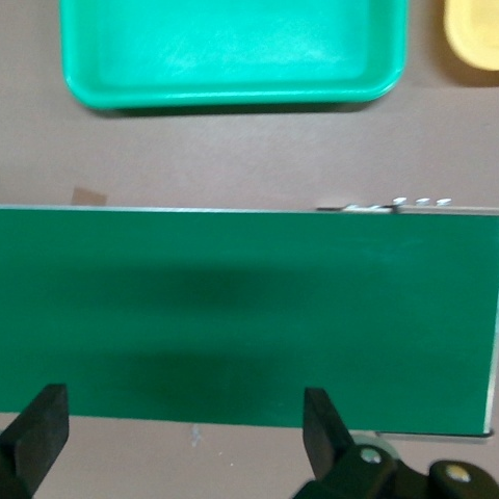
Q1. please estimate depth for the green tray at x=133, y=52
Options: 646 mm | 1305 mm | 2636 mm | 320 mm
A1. 320 mm

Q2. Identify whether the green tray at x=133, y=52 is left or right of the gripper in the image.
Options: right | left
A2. left

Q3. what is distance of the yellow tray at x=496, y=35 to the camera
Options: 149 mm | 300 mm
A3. 300 mm

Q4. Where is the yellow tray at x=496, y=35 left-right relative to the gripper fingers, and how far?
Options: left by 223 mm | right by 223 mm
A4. right by 223 mm

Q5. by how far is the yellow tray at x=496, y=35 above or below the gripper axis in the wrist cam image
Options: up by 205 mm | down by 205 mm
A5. up by 205 mm

